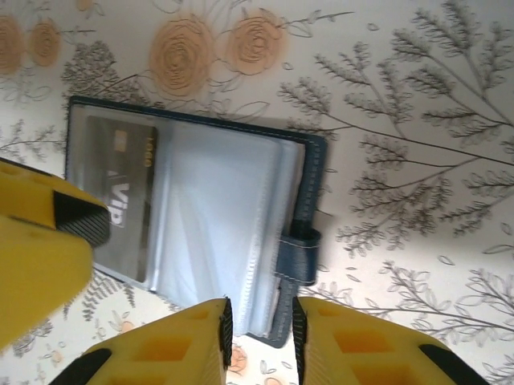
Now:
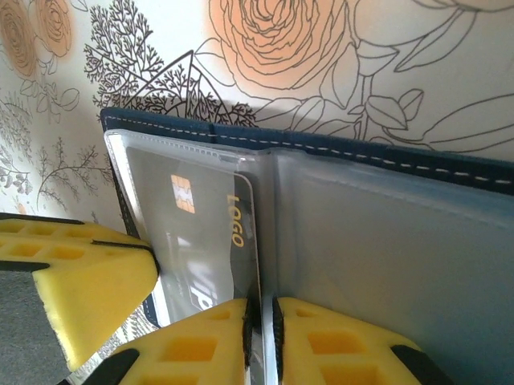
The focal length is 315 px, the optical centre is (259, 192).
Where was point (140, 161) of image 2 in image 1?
[95, 124]
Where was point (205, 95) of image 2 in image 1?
[140, 97]
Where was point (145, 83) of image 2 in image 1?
[105, 87]
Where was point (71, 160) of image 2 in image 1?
[26, 136]
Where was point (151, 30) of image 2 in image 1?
[115, 61]
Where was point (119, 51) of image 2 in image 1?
[91, 69]
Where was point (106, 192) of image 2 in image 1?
[54, 158]
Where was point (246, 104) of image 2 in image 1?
[161, 102]
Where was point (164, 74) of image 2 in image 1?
[118, 84]
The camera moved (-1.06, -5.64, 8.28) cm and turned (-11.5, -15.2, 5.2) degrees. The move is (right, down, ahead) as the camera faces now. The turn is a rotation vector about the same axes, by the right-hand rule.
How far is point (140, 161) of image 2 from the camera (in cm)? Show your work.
Match in image 1: (95, 124)
Lens distortion: small
Without the rotation = (95, 124) rotated by (11.5, 15.2, -5.2) degrees = (176, 75)
Disparity in y = 75 − 161 = -86 px
Pixels from centre = 75 − 192 = -117 px
Depth = (focal length × move down − pixels from centre × move ahead) ÷ disparity = (315 × (-5.64) − (-117) × 8.28) ÷ (-86) = (-1776.6 − (-968.76)) ÷ (-86) = -807.84 ÷ (-86) = 9.4 cm
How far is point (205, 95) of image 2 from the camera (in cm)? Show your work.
Match in image 1: (140, 97)
Lens distortion: small
Without the rotation = (140, 97) rotated by (11.5, 15.2, -5.2) degrees = (212, 40)
Disparity in y = 40 − 95 = -55 px
Pixels from centre = 40 − 192 = -152 px
Depth = (focal length × move down − pixels from centre × move ahead) ÷ disparity = (315 × (-5.64) − (-152) × 8.28) ÷ (-55) = (-1776.6 − (-1258.56)) ÷ (-55) = -518.04 ÷ (-55) = 9.4 cm
